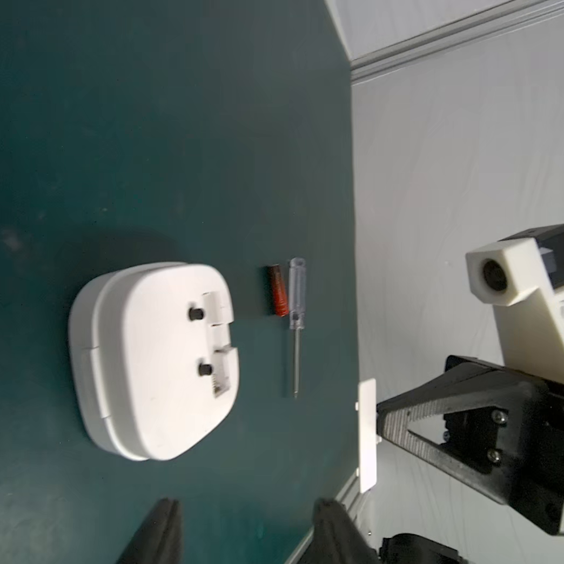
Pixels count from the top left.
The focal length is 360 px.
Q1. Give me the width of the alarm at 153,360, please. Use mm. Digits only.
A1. 92

